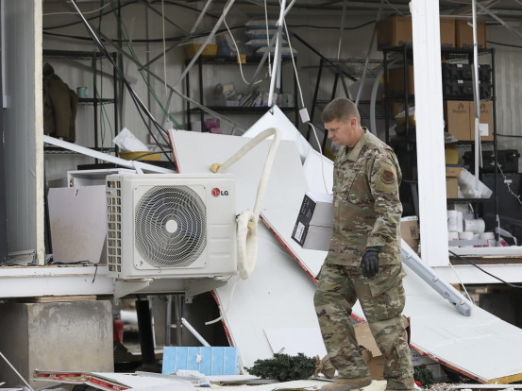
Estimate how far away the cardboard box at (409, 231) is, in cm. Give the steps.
Edge pixels: (413, 215), (414, 251)
Physical size ~ 30.3 cm
Size in the image = sqrt((414 - 413)**2 + (251 - 215)**2) = 36 px
Focal length ~ 2130 px
Depth = focal length * physical size / size in the image = 2130 * 30.3 / 36 = 1792.8 cm
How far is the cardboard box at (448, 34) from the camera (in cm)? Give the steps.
Edge pixels: (447, 18), (447, 47)
Physical size ~ 31.5 cm
Size in the image = 47 - 18 = 29 px
Depth = focal length * physical size / size in the image = 2130 * 31.5 / 29 = 2313.6 cm
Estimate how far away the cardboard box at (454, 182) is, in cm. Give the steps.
Edge pixels: (453, 166), (453, 198)
Physical size ~ 33.1 cm
Size in the image = 198 - 166 = 32 px
Depth = focal length * physical size / size in the image = 2130 * 33.1 / 32 = 2203.2 cm
